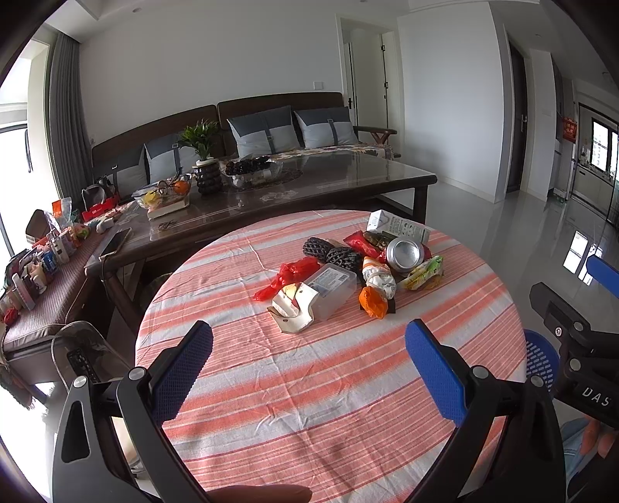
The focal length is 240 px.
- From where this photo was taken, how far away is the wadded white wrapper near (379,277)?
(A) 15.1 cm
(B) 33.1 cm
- B
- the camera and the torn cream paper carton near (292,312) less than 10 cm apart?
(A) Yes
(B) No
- B
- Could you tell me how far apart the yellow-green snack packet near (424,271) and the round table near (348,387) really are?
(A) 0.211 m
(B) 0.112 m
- A
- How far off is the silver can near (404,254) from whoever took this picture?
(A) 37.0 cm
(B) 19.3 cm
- A
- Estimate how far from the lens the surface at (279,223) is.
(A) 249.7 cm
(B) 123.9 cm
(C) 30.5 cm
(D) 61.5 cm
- D
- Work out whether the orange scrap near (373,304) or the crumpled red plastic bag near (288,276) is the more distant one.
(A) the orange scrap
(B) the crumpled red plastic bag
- B
